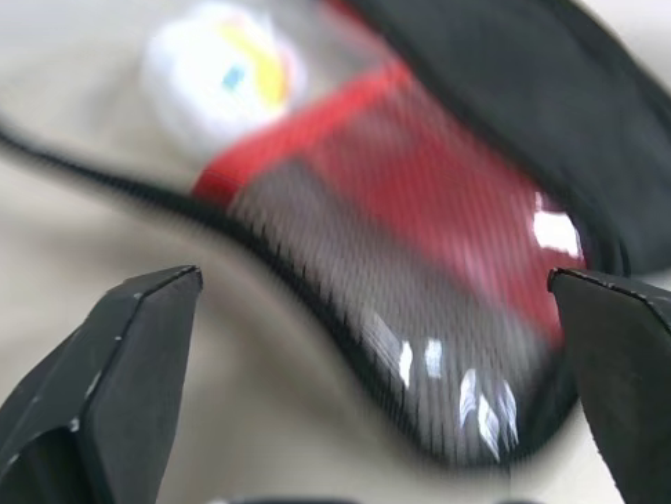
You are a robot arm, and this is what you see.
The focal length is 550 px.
From the lens, the surface at (214,82) is about 0.162 m away.
The distance between the lens and the surface at (551,127) is 0.241 m.
The surface at (569,124) lies at roughly 0.246 m from the camera.
Of the two, the surface at (435,260) and the surface at (78,340), the one nearest the camera is the surface at (78,340).
The distance between the lens and the surface at (441,191) is 0.175 m.
The depth at the surface at (207,47) is 0.166 m.
